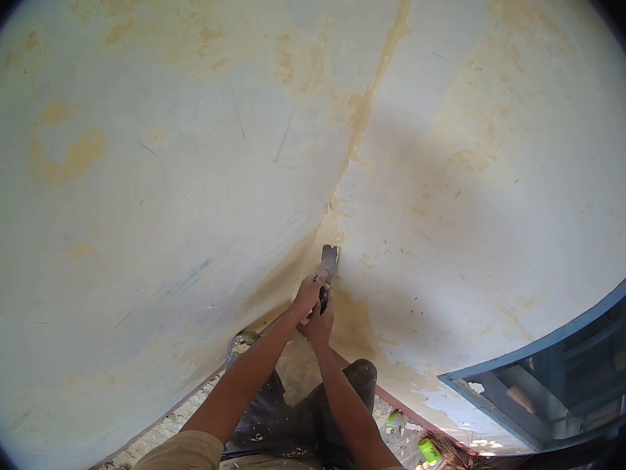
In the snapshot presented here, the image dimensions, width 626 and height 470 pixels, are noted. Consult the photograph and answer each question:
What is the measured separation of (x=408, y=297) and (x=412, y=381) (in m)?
0.419

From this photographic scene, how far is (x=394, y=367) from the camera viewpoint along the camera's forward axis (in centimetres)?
68.0

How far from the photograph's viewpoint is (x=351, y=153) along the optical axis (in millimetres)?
393

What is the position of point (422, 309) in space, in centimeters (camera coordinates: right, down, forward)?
(24.4, 16.4, 47.8)

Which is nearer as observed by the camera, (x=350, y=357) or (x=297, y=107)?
(x=297, y=107)

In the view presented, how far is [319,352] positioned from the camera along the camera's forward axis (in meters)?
0.472

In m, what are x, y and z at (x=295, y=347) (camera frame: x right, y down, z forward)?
(-0.075, 0.488, 0.968)

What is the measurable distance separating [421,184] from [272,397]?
0.552 m

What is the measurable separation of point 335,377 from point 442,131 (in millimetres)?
480

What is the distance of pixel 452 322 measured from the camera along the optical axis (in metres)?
0.434

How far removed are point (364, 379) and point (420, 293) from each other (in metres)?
0.311

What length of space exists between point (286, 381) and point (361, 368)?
439 millimetres

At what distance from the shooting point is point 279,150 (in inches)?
9.76

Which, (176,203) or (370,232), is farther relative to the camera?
(370,232)

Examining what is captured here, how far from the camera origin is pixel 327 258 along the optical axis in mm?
565

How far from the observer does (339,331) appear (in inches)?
30.42

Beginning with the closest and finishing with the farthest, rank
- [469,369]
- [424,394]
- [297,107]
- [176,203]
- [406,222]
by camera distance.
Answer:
[176,203] < [297,107] < [406,222] < [469,369] < [424,394]

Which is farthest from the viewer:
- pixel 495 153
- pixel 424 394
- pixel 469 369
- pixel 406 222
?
pixel 424 394

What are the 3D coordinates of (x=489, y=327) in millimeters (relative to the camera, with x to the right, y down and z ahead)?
(368, 190, 371)

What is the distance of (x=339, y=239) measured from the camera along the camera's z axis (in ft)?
1.757

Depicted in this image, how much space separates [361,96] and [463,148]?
0.529 feet

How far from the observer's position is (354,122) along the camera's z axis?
33.6 centimetres

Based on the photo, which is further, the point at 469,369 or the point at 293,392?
the point at 293,392
